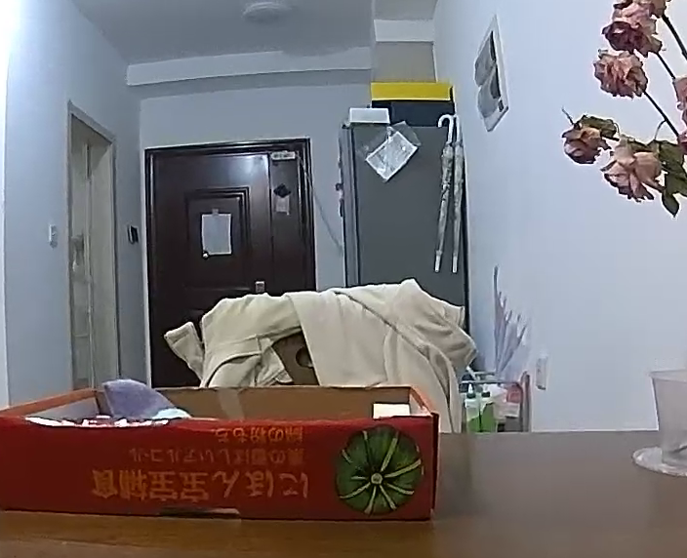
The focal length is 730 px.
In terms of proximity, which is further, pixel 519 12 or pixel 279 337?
pixel 519 12

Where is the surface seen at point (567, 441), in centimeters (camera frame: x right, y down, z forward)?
(25.2, 17.0, 76.6)

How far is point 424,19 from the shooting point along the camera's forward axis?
397.3 centimetres

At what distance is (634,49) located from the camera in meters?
0.747

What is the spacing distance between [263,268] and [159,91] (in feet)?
4.950

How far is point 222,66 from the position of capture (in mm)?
4904

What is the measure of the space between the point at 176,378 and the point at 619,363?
3925mm

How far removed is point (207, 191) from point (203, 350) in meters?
3.829

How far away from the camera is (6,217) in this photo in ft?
9.528

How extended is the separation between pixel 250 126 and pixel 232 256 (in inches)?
37.41

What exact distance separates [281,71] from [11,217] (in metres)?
2.499

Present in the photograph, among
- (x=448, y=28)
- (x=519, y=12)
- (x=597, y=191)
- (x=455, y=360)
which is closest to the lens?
(x=455, y=360)

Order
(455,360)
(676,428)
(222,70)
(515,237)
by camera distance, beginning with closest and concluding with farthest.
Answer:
(676,428) < (455,360) < (515,237) < (222,70)

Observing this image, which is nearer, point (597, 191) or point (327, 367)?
point (327, 367)

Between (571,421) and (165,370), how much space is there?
3686 mm

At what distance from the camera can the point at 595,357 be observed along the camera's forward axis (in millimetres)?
1612

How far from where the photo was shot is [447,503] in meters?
0.512

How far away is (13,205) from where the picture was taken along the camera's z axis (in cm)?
297.3

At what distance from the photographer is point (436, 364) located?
4.397 ft

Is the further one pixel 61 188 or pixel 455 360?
pixel 61 188

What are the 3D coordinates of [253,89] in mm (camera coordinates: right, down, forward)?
(-609, -1385, 5114)

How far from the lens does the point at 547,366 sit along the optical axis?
2.010 m

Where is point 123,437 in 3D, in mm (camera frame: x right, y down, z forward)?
(-150, 108, 473)
